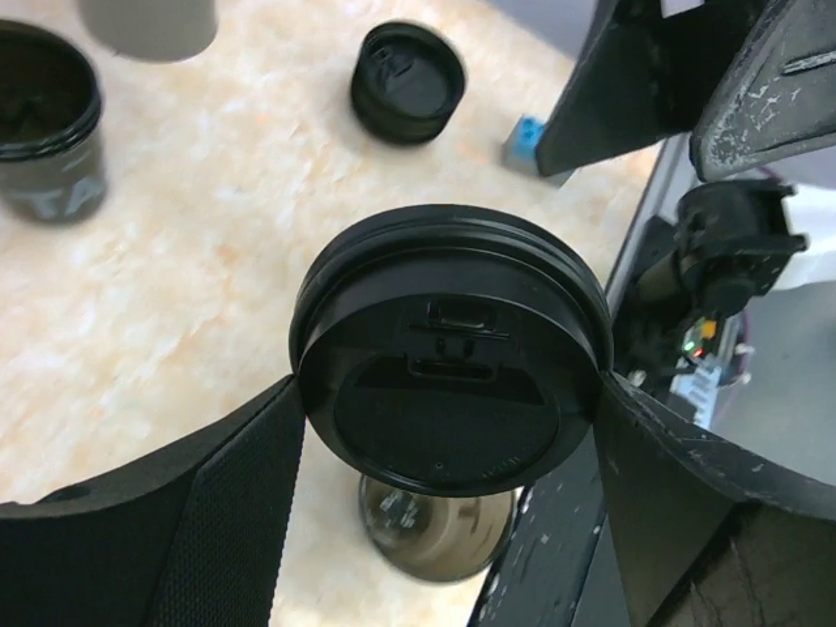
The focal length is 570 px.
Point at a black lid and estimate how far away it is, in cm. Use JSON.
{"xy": [408, 75], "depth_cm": 47.8}
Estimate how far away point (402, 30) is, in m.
0.476
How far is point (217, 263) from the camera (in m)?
0.410
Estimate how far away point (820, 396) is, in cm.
54.9
